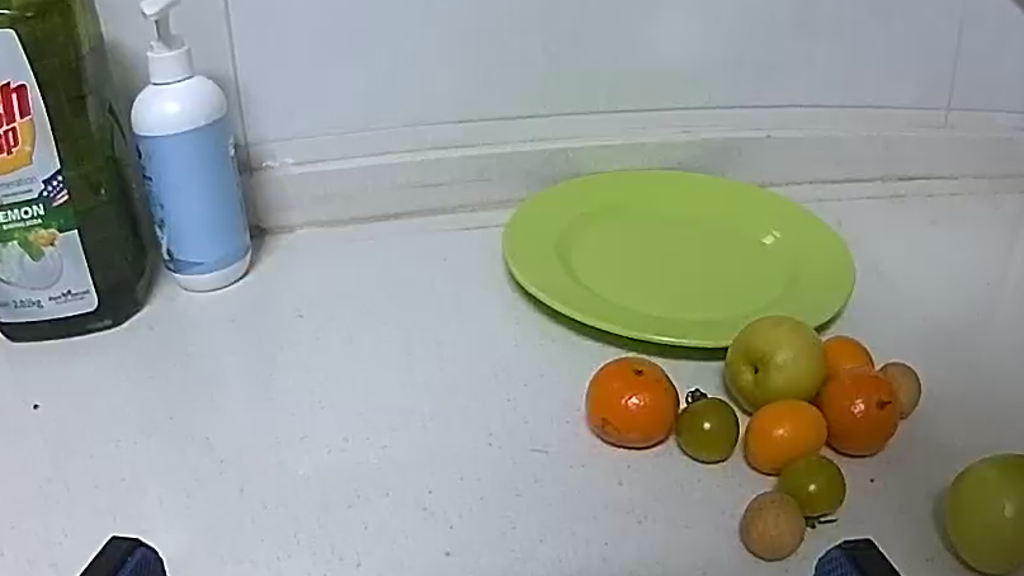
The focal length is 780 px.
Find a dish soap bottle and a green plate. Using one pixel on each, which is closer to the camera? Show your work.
Dish soap bottle: at (15, 76), depth ≈ 34.2 cm
Green plate: at (671, 259), depth ≈ 47.9 cm
Comparison: 34.2 < 47.9
Closer to the camera: dish soap bottle
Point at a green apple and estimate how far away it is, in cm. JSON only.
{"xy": [777, 357], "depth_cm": 33.7}
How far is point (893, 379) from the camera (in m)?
0.342
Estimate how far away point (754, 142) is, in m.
0.564
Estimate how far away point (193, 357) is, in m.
0.417
